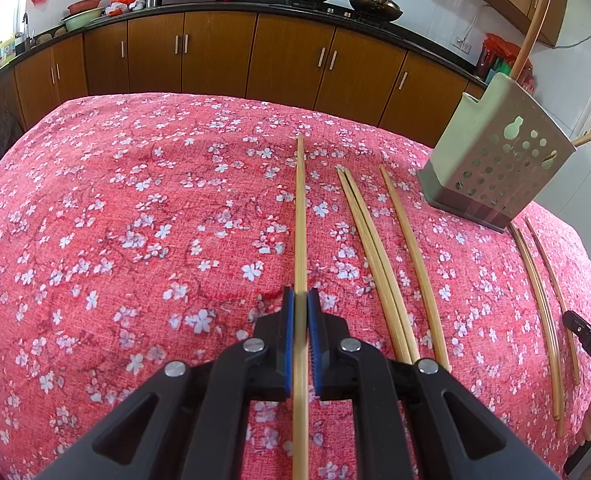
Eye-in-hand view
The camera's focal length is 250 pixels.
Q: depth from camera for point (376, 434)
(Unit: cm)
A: 4.3 centimetres
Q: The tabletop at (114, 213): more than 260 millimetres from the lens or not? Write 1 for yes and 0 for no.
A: 0
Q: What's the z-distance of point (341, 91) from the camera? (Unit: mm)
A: 1159 millimetres
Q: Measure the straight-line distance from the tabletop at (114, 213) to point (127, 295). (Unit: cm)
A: 6.3 centimetres
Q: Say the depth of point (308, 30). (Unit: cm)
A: 89.9 centimetres
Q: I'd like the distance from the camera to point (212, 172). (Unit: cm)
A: 17.9 centimetres
